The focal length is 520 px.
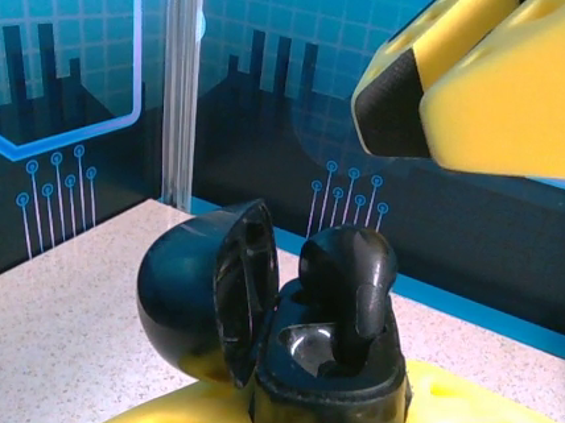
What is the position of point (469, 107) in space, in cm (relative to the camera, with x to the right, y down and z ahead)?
(3.3, -1.8, 8.8)

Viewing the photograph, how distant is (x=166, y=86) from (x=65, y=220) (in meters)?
0.259

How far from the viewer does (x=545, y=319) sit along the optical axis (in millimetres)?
702

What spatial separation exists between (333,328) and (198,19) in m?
0.780

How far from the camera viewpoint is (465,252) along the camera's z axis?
0.727 m

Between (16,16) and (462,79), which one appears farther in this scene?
(16,16)

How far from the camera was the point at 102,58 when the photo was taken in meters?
0.704

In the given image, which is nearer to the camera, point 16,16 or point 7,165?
point 16,16

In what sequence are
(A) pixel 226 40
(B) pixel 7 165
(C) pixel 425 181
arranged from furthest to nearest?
(A) pixel 226 40, (C) pixel 425 181, (B) pixel 7 165

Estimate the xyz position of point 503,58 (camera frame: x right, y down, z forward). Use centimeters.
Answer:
(3.7, -2.6, 8.3)

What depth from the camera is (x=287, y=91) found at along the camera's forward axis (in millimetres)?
773

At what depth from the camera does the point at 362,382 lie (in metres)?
0.071

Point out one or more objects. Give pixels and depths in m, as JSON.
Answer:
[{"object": "black case", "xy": [322, 407], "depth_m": 0.069}, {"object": "black earbud", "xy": [347, 281], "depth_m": 0.089}]

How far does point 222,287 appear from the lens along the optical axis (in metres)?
0.083

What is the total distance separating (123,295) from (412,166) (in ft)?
1.390

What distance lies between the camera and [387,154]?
0.127 m

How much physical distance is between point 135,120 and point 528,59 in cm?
77.6

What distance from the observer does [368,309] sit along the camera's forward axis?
0.085 metres
